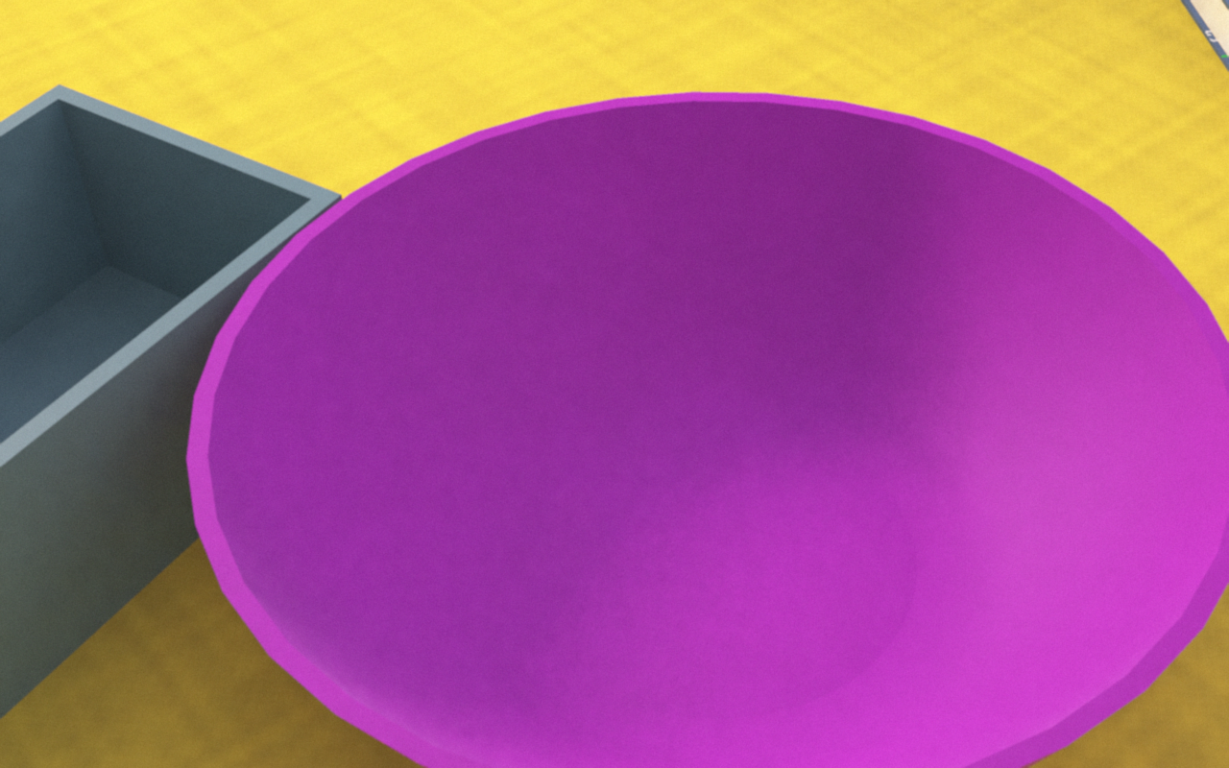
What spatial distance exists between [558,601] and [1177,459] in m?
0.097

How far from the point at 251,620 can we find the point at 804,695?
3.35 inches

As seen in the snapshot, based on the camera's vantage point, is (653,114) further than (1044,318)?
Yes

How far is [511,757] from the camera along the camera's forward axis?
240 millimetres

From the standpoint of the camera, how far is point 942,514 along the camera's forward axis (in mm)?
287

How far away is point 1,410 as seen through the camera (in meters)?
0.316

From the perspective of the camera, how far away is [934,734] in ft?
0.805

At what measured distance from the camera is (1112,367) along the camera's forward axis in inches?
10.90

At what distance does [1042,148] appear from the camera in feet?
1.214

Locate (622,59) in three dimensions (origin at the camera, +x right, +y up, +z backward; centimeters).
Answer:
(0.2, 7.5, -40.2)

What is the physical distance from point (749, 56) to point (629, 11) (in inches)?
1.39

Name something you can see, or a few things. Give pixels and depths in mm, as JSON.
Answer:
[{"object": "bowl", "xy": [718, 446], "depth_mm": 301}]

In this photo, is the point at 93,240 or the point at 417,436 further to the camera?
the point at 93,240

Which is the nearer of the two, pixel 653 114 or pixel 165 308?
pixel 653 114

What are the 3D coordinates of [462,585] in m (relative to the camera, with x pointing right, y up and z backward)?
(-0.024, -0.032, -0.279)

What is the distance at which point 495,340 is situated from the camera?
0.307m

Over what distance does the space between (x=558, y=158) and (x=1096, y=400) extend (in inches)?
4.04

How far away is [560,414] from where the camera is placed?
1.008 ft
